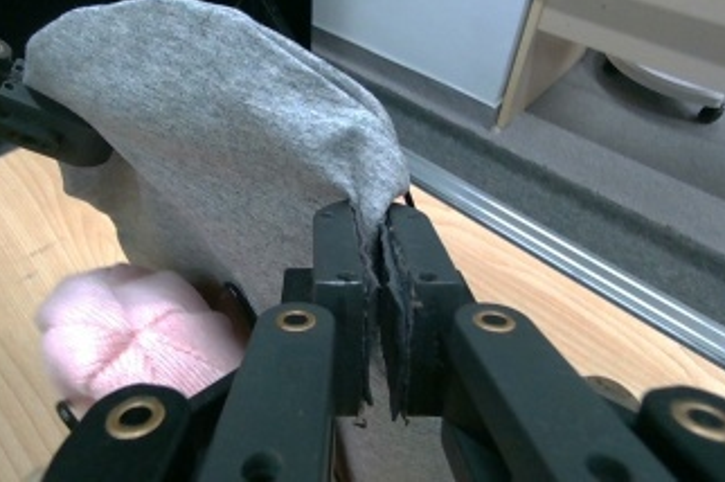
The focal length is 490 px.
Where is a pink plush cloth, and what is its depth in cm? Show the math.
Position in the image: (131, 329)
Edge pixels: (43, 352), (224, 316)
Span in pixels = sqrt((224 - 43)**2 + (352 - 316)**2) = 185 px
Physical span ~ 5.7 cm
Distance = focal length * physical span / span in pixels = 490 * 5.7 / 185 = 15.1 cm
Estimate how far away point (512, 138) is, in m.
1.434
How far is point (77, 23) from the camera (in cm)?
14.6
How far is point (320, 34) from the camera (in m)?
1.771
